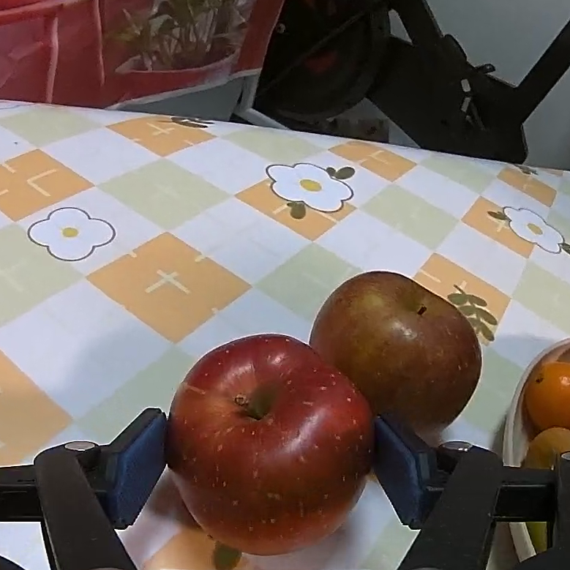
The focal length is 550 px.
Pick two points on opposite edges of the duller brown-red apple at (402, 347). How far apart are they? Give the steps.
True size ≈ 6.4 cm
Edge pixels: (342, 283), (462, 411)
Size in the image = √((462 - 342)² + (411 - 283)²) = 175 px
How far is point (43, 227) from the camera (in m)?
0.258
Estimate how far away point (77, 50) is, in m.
0.797
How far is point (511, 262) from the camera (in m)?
0.337
